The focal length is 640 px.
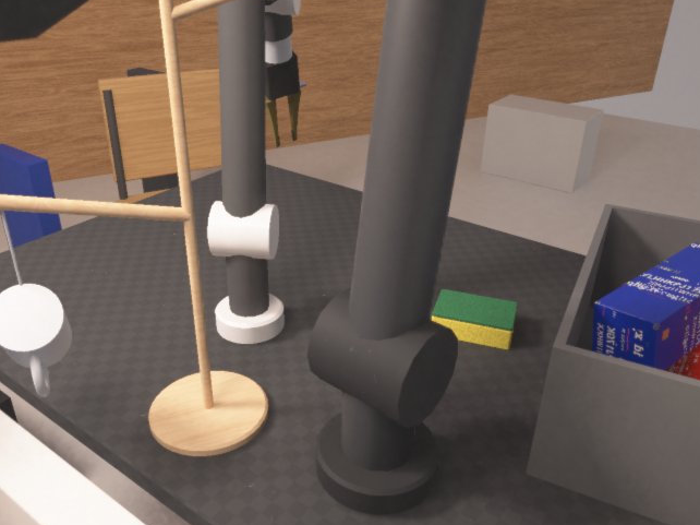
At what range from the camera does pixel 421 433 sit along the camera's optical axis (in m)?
0.711

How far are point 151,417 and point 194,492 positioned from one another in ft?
0.399

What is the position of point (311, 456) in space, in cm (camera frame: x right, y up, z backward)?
(-4.4, -21.8, -72.3)

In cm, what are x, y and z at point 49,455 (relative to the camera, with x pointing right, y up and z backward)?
(-10.7, -6.9, -22.7)

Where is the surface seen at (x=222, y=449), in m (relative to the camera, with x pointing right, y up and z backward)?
(-0.143, -0.209, -0.717)

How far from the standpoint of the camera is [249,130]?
31.66 inches

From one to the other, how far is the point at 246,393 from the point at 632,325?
1.477 ft

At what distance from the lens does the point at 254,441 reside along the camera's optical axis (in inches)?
29.18

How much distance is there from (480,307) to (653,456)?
0.347m

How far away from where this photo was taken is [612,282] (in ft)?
3.225

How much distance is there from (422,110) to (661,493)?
45.0 cm

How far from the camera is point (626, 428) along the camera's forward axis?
632 millimetres

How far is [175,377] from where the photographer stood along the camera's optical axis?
84.0 cm

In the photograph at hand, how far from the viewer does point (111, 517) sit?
0.204 meters

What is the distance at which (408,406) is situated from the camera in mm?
592

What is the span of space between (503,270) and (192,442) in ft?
2.052

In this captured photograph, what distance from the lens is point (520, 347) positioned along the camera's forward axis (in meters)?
0.919

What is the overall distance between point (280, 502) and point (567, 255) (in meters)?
0.734
